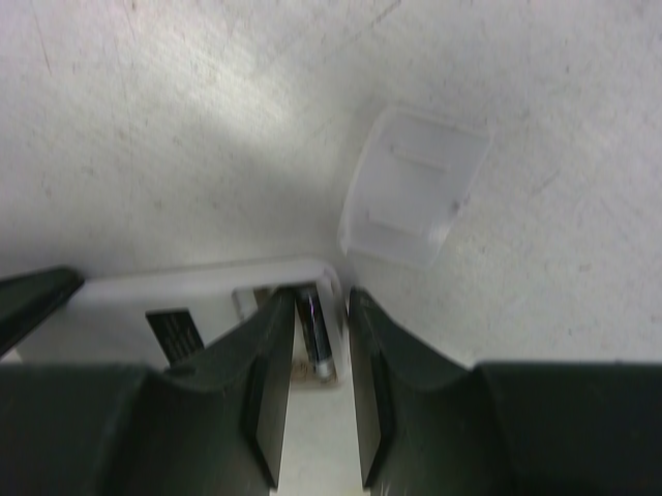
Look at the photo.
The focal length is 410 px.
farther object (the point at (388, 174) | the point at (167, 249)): The point at (167, 249)
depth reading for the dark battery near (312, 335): 14.8 cm
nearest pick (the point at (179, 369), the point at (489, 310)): The point at (179, 369)
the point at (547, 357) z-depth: 15.9 cm
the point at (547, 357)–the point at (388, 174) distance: 10.0 cm
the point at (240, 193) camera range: 13.5 cm
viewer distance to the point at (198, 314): 14.4 cm
